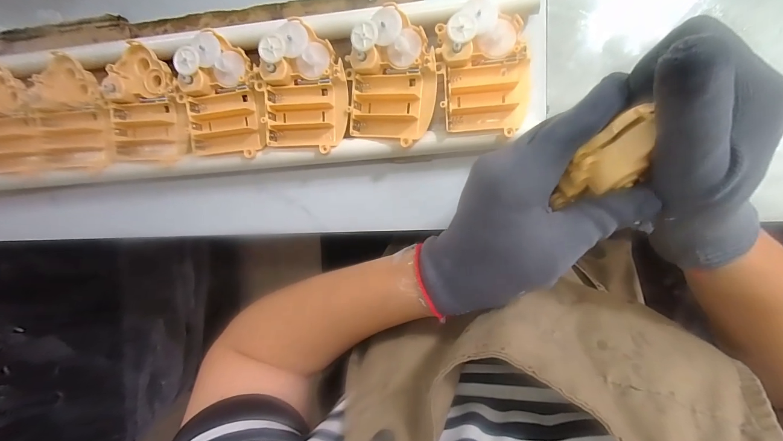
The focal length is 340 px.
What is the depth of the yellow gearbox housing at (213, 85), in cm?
28.7
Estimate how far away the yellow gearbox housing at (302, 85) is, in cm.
27.9
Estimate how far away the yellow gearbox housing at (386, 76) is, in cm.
27.1
